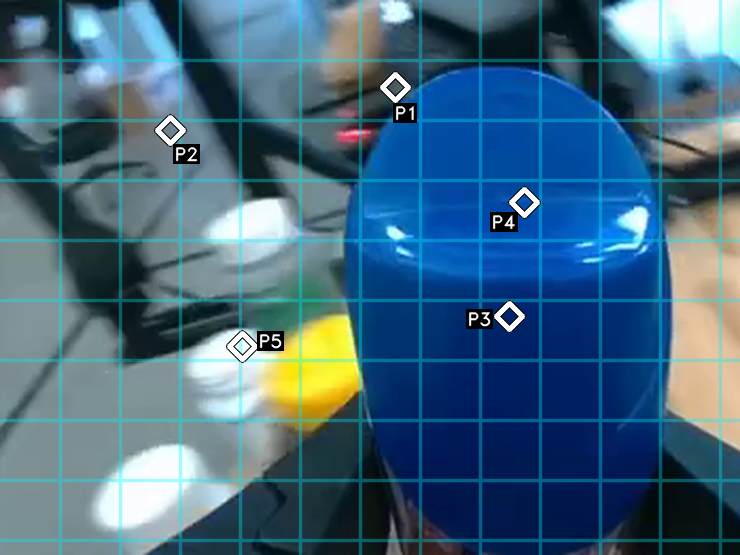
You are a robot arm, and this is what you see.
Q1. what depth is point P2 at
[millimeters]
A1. About 4786 millimeters

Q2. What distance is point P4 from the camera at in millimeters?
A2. About 72 millimeters

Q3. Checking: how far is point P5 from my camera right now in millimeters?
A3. About 377 millimeters

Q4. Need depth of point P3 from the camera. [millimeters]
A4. About 66 millimeters

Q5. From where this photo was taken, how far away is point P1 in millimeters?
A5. About 1178 millimeters

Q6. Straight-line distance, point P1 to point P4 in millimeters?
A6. About 1150 millimeters

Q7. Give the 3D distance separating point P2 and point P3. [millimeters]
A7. About 5003 millimeters

